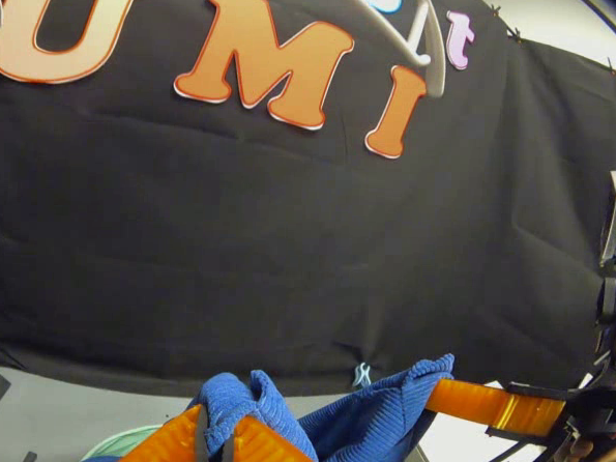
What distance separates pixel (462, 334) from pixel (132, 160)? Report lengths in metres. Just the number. 1.484
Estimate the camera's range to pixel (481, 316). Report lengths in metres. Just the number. 1.310
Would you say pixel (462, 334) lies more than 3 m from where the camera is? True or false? False
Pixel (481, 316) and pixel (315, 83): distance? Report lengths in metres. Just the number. 1.271
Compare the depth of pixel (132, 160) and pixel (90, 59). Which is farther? pixel (132, 160)
